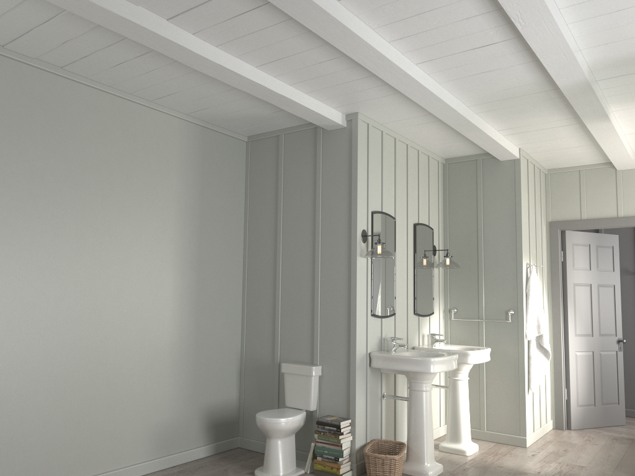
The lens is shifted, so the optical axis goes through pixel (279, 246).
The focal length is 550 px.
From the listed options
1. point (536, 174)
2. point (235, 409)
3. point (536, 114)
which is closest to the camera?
point (536, 114)

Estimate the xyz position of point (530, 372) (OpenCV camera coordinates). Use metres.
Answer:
(2.35, 1.18, 5.12)

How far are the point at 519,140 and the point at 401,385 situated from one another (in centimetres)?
246

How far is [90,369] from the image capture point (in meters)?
3.70

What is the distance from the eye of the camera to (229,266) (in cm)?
481

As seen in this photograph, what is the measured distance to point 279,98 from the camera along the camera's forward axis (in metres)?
3.80

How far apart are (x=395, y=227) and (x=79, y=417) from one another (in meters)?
2.87

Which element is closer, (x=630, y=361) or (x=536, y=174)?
(x=536, y=174)

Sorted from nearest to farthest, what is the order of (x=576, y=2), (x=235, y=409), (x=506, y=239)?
(x=576, y=2), (x=235, y=409), (x=506, y=239)

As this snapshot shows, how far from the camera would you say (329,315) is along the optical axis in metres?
4.34

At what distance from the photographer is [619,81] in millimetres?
3621

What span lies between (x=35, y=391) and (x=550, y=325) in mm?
5069

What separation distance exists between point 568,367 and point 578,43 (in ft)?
12.7

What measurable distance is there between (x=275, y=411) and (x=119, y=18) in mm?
2945

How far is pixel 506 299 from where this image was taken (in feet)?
17.1

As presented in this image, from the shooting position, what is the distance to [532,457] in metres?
4.67

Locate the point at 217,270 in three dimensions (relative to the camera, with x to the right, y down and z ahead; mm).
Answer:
(-528, 205, 4685)

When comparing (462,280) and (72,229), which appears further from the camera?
(462,280)

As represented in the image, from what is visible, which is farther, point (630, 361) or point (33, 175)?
point (630, 361)

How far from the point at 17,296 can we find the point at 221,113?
2.08 meters

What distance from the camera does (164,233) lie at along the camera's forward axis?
4.25 m

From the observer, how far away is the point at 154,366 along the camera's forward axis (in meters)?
4.12

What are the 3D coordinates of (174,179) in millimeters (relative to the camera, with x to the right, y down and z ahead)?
(-830, -533, 4351)
